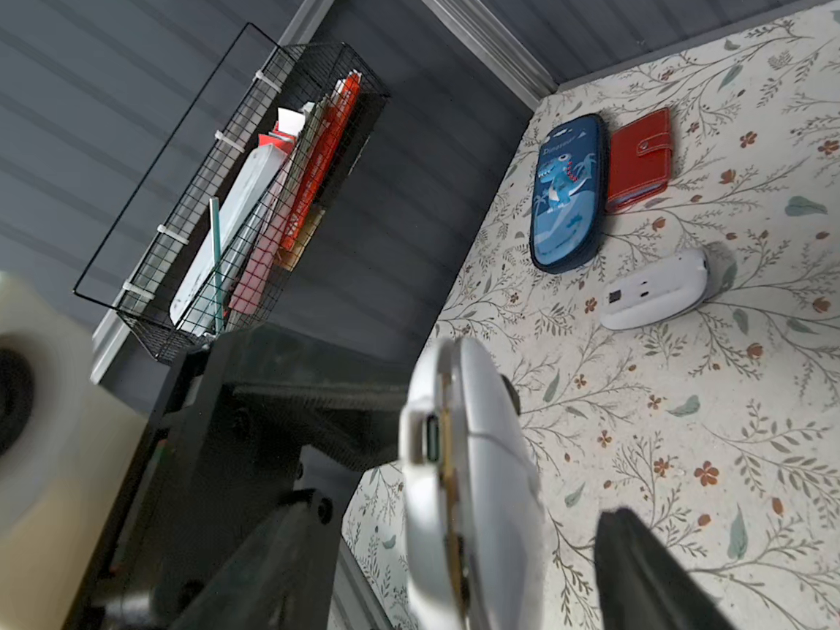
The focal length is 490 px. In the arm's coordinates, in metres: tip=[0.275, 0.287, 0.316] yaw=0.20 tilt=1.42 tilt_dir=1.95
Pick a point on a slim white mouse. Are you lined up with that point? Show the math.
Slim white mouse: pixel (466, 457)
Going straight down, the gripper lands at: (460, 533)
Offset right in the image ≈ 0.015 m
Offset up in the image ≈ 0.004 m
Image right, in the arm's axes = (cos(yaw), sin(yaw)) = (cos(0.20), sin(0.20)) = (0.980, 0.199)
Image up, in the arm's axes = (-sin(yaw), cos(yaw)) = (-0.199, 0.980)
Move = offset right × image right + offset up × image up = 0.015 × (0.980, 0.199) + 0.004 × (-0.199, 0.980) = (0.014, 0.007) m
Goal = tip + move = (0.275, 0.287) + (0.014, 0.007) = (0.289, 0.294) m
Distance to move = √(0.014² + 0.007²) = 0.016 m
Lined up (within 0.02 m)? 0.016 < 0.02, so yes
